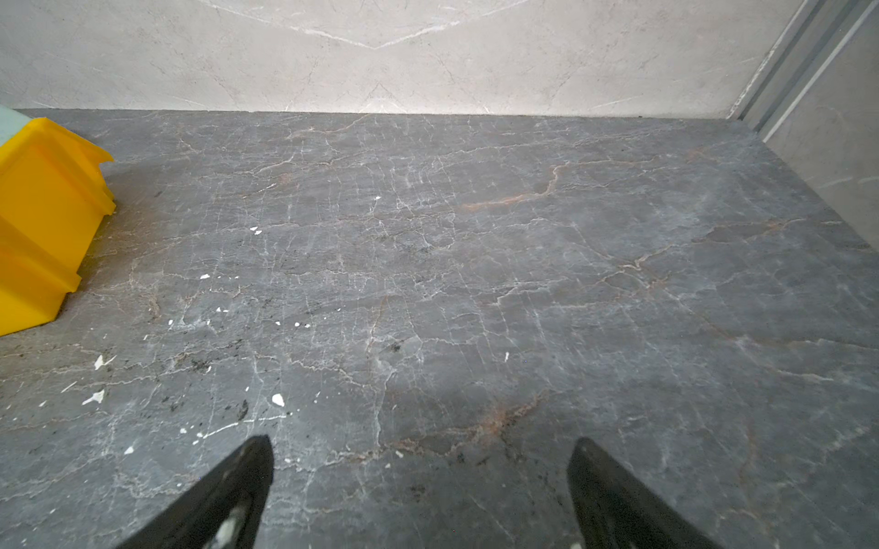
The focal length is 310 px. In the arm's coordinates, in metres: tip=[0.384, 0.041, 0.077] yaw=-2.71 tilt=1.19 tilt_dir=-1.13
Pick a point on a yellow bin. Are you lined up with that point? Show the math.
Yellow bin: at (56, 199)
Where the gripper would land if lowered straight down: (425, 489)
Error right in the picture: about -0.278 m
Error up in the picture: about 0.174 m
Picture right, in the arm's axes = (cos(yaw), sin(yaw)) = (cos(-2.71), sin(-2.71)) = (-0.908, -0.418)
Picture up, in the arm's axes = (-sin(yaw), cos(yaw)) = (0.418, -0.908)
Move = error right * picture right + error up * picture up = -0.278 * (-0.908, -0.418) + 0.174 * (0.418, -0.908) = (0.325, -0.042) m
New position = tip + move = (0.384, 0.041) + (0.325, -0.042) = (0.709, -0.001) m
Length of the move = sqrt(0.325^2 + (-0.042)^2) = 0.328 m
Lined up (within 0.02 m)? 0.328 >= 0.02, so no
